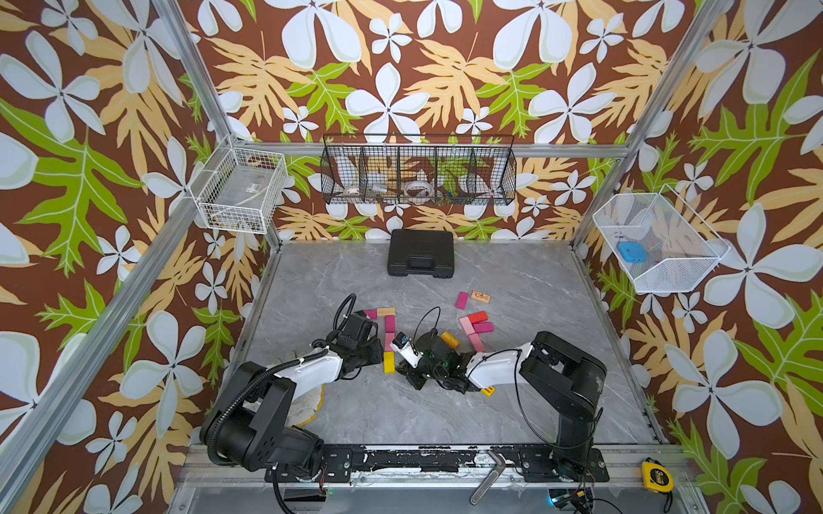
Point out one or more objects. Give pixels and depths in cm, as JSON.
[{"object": "grey metal bracket", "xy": [482, 490], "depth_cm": 71.7}, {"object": "blue object in basket", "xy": [629, 252], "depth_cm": 83.7}, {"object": "black base rail", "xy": [337, 464], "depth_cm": 75.4}, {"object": "white mesh basket", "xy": [663, 246], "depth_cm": 83.0}, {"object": "black plastic tool case", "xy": [439, 245], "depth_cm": 116.9}, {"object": "black wire basket", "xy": [373, 168], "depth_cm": 98.9}]
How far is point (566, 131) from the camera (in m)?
0.922
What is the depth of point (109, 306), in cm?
55.8
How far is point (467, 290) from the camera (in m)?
1.086
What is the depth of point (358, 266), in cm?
115.6
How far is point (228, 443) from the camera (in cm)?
43.1
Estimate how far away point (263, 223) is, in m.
0.795
